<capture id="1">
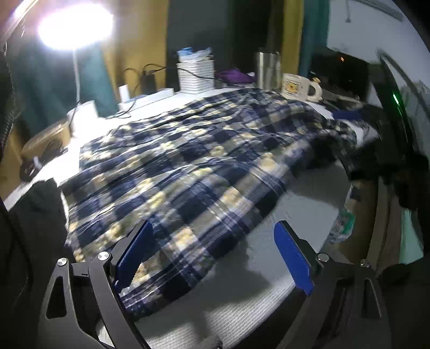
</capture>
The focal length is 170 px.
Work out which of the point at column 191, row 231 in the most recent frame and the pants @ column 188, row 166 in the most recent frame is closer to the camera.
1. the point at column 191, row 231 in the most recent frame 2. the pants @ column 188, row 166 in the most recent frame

1

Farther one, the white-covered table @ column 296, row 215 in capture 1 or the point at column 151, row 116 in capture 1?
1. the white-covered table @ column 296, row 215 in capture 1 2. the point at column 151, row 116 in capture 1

2

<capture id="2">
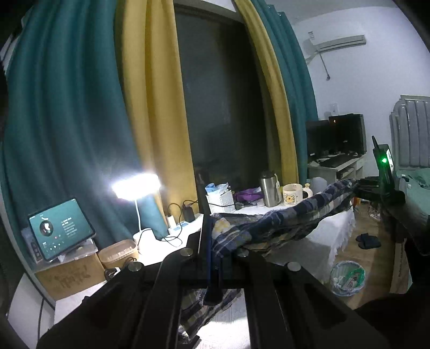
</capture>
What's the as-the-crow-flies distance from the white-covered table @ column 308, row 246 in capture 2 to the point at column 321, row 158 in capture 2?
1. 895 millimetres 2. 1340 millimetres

2

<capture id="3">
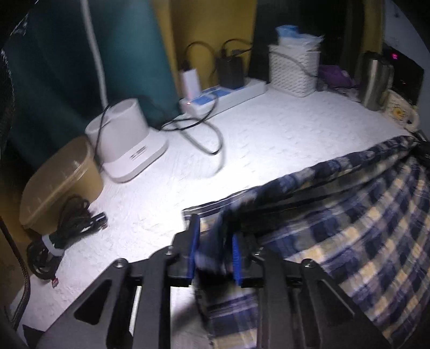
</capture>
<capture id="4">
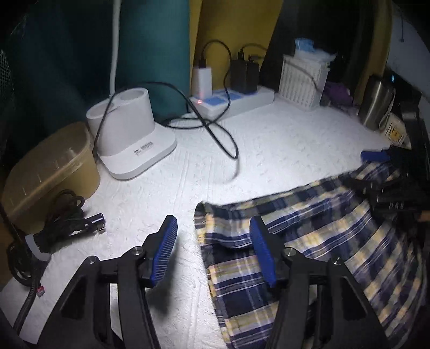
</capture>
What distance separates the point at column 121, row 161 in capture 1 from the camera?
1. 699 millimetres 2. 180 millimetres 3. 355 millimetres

2

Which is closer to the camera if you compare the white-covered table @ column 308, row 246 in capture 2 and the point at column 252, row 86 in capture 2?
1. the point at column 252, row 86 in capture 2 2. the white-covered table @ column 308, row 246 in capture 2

2

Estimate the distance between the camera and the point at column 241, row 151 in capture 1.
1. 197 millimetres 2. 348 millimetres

1

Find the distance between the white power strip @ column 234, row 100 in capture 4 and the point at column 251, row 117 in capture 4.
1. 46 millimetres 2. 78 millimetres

1

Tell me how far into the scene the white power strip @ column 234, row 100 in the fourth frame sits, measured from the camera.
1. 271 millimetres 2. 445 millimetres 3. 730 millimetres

1

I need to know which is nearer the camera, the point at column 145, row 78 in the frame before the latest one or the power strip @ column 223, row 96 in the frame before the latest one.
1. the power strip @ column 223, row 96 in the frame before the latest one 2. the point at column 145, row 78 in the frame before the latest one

2

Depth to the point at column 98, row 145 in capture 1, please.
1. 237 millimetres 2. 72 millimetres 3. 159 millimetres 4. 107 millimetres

1

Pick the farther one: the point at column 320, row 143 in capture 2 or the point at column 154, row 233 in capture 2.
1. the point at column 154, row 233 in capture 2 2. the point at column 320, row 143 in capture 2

2

